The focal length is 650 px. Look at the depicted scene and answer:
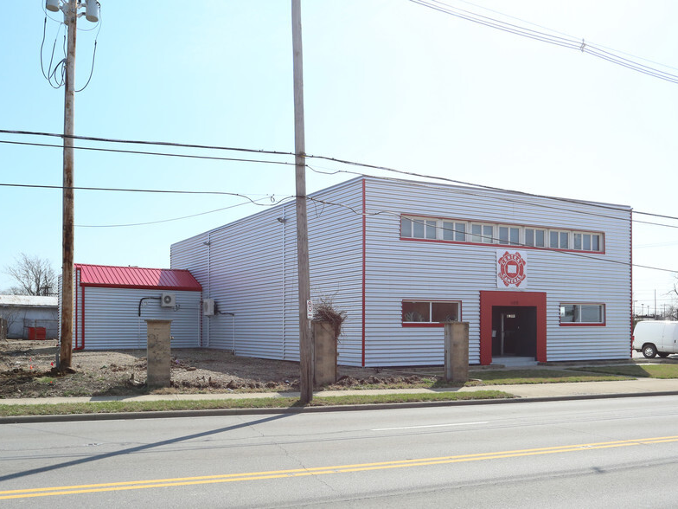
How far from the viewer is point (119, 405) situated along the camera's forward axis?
1372 centimetres

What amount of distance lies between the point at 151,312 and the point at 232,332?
4399 millimetres

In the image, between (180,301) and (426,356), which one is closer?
(426,356)

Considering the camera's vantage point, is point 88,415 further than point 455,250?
No

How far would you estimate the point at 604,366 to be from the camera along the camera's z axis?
1034 inches

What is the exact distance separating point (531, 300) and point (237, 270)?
14159 mm

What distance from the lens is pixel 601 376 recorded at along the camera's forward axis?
21.6 meters

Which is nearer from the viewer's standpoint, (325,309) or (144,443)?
(144,443)

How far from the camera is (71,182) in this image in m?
17.8

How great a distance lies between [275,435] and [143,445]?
6.93ft

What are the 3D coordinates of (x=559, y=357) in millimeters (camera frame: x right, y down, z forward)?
(9288, 4346, 26930)

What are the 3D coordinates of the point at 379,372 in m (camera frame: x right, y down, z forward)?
(1.35, 3.97, 21.69)

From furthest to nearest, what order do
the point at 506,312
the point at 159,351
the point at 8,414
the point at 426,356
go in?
1. the point at 506,312
2. the point at 426,356
3. the point at 159,351
4. the point at 8,414

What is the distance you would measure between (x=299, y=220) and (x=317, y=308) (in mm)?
4535

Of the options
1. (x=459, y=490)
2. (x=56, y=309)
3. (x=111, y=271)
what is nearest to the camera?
(x=459, y=490)

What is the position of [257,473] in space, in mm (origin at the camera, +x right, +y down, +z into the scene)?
(-981, 2637, 7809)

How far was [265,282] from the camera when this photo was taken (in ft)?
95.5

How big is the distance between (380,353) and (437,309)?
10.0 feet

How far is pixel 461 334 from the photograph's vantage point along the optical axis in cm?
1968

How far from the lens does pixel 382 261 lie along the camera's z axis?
2312cm

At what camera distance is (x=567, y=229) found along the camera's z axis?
90.4 feet

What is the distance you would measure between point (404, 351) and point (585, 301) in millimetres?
9541

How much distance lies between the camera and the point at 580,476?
7.70 metres
